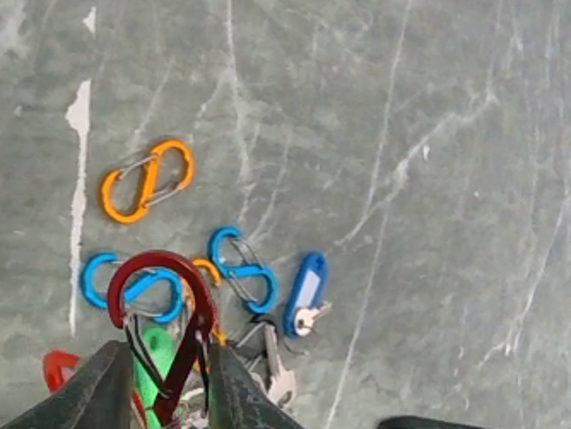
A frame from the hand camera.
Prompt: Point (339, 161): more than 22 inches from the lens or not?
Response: no

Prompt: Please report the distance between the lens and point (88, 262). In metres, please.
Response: 0.255 metres

